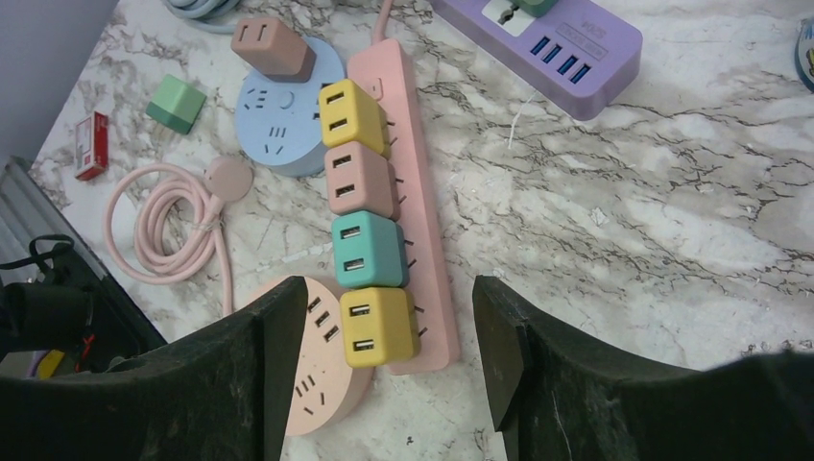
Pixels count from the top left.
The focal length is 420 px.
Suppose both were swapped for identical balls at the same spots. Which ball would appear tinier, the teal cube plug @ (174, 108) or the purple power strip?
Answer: The teal cube plug.
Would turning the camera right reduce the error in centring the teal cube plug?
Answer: No.
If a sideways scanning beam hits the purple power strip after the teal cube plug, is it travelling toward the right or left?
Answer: Right.
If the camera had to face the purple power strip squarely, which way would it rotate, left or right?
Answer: Right.
